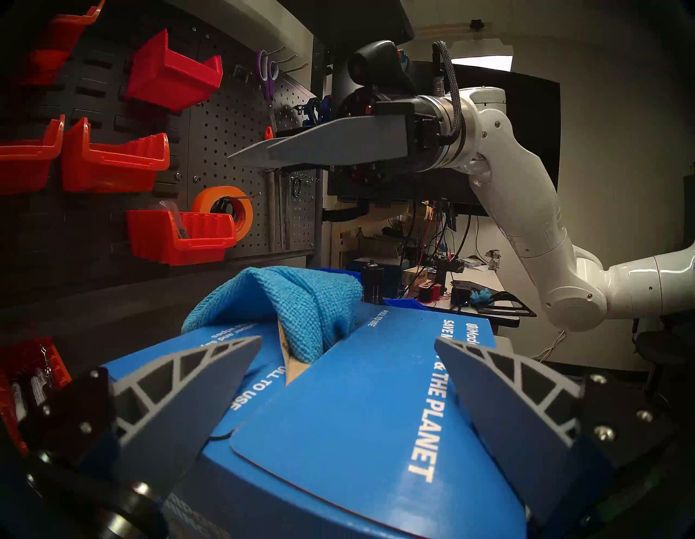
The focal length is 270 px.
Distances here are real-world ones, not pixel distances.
The Euclidean distance from the point at <191, 195> to the point at <213, 140> measures 127 mm.
Between the point at <260, 40> and the point at <191, 195>, the nearer to the camera turns out to be the point at <191, 195>.
The distance from the camera to the point at <312, 374> comes out to 119 mm.
The straight-line distance between the point at <312, 374> and the point at <260, 40> is 973 mm.
In this image, the depth of the point at <574, 347> is roughly 2042 mm.
The point at <574, 347> lies at a distance from the point at <392, 82> of about 2832 mm.
Between the point at <213, 140> and the point at <416, 66>, the one that lies farther from the camera is the point at <416, 66>.
